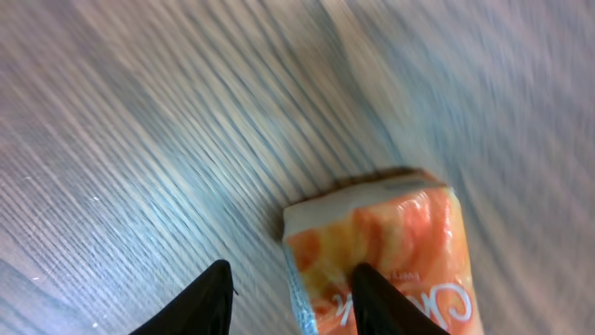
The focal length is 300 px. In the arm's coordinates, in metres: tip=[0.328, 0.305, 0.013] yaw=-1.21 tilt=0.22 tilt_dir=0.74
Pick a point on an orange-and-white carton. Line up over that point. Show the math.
Orange-and-white carton: at (381, 251)
Going straight down, the gripper lands at: (294, 277)
Error right in the image ≈ 0.026 m
Error up in the image ≈ 0.010 m
Image right, in the arm's axes = (cos(yaw), sin(yaw)) = (cos(-1.21), sin(-1.21)) = (0.353, -0.936)
Image up, in the arm's axes = (-sin(yaw), cos(yaw)) = (0.936, 0.353)
Move = error right × image right + error up × image up = 0.026 × (0.353, -0.936) + 0.010 × (0.936, 0.353) = (0.019, -0.021) m
New position = tip + move = (0.328, 0.305) + (0.019, -0.021) = (0.347, 0.284) m
Distance to move = √(0.019² + (-0.021)²) = 0.028 m
Lined up to begin with (within 0.02 m)? 0.028 ≥ 0.02, so no
